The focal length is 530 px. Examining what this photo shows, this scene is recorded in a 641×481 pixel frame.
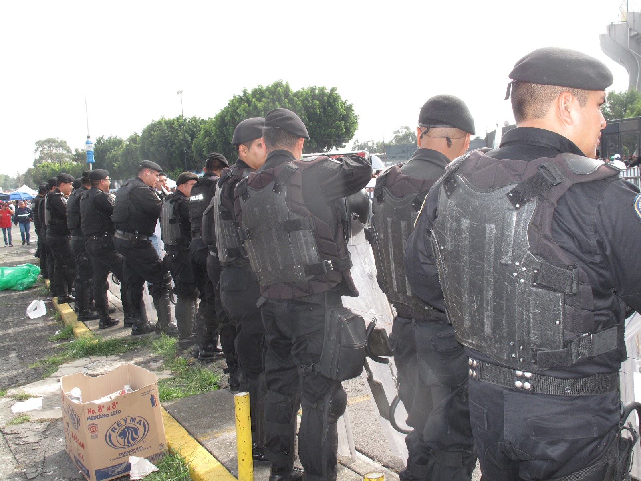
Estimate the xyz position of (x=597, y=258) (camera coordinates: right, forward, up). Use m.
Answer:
(0.80, 1.54, -0.05)

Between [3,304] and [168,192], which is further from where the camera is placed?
[3,304]

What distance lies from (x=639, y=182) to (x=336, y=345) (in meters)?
10.0

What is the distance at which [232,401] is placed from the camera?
439 centimetres

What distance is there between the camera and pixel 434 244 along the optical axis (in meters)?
1.91

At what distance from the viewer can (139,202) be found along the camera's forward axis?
6.60m

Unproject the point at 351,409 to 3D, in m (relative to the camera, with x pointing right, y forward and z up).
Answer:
(0.25, 4.29, -1.35)

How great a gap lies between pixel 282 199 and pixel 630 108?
48.3 m

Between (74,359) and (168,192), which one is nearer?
(74,359)

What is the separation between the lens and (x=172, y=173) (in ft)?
197

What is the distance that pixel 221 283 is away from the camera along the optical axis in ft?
12.3

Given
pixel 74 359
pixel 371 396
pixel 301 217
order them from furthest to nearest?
pixel 74 359
pixel 371 396
pixel 301 217

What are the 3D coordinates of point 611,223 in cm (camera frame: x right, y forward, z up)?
(81, 149, 5)

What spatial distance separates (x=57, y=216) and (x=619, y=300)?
9.12m

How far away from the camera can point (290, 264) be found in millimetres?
2900

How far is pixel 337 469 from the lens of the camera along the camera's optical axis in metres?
3.29

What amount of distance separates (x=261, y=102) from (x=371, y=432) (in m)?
42.2

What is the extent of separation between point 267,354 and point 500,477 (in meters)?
1.66

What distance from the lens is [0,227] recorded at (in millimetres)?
22297

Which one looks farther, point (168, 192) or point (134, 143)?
point (134, 143)

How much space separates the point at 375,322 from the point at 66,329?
18.5ft

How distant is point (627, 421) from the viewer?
2514mm

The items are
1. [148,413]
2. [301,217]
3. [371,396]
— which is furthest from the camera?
[371,396]
